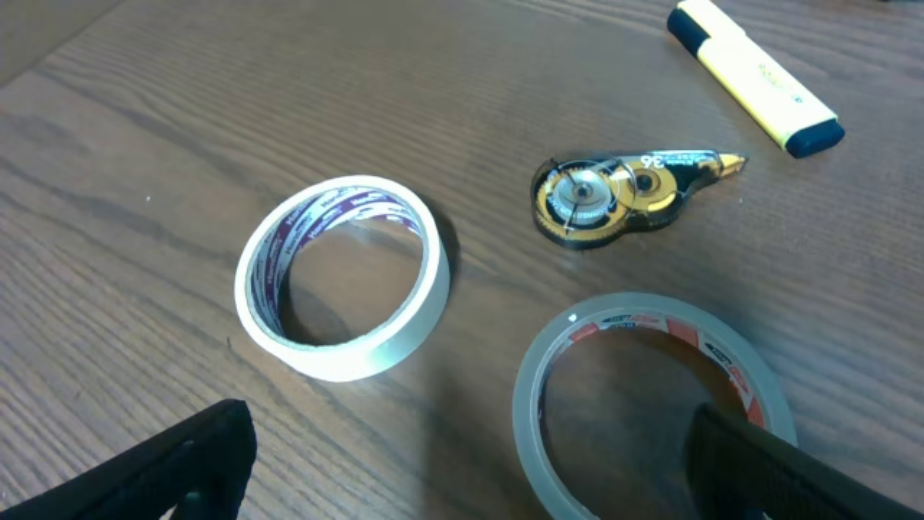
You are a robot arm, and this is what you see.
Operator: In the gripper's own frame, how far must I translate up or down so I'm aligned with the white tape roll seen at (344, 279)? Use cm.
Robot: 3.3 cm down
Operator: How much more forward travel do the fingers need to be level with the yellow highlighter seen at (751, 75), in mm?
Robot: 180 mm
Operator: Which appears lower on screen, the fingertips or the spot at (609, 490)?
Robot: the spot at (609, 490)
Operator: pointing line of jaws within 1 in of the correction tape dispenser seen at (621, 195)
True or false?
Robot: false
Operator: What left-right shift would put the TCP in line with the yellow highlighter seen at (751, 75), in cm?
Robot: 14.4 cm to the right
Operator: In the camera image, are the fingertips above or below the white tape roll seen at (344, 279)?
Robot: below
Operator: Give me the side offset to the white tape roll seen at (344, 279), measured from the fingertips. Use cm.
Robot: 5.7 cm to the left
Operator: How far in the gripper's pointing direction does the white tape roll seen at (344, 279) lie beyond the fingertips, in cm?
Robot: 12.4 cm
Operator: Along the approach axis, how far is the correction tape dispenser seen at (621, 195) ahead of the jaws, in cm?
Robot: 13.0 cm
